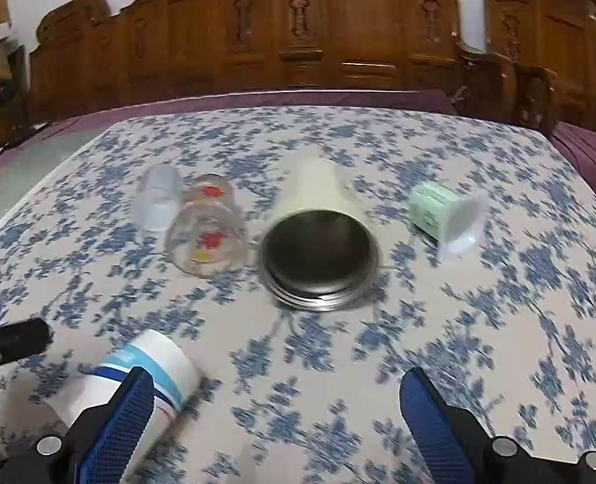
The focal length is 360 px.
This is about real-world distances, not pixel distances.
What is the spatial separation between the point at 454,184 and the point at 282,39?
1076 mm

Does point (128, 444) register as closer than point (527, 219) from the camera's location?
Yes

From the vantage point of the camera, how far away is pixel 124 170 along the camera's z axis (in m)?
0.537

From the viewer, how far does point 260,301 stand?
0.958 ft

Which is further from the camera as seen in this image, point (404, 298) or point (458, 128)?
point (458, 128)

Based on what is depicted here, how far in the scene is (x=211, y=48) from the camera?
127.0 cm

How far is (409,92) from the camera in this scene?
3.781 ft

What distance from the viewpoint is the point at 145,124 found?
722mm

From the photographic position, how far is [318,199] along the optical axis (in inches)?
9.68

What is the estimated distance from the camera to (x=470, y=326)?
0.256m

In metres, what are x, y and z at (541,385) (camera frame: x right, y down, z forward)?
(0.185, 0.101, 0.206)

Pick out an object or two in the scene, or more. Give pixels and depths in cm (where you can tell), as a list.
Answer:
- carved wooden bench (337,33): 116.4 cm
- green paper cup (447,216): 29.7 cm
- clear plastic cup (157,202)
- cream metal-lined tumbler (317,242): 28.8 cm
- table (569,352): 22.3 cm

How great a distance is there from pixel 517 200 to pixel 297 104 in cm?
85.2

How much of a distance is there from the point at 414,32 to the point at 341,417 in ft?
4.335

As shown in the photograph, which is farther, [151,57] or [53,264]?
[151,57]

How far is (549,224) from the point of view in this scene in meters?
0.359

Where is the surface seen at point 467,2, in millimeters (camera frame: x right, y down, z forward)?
(651, -929, 1019)

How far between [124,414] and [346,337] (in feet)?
0.641
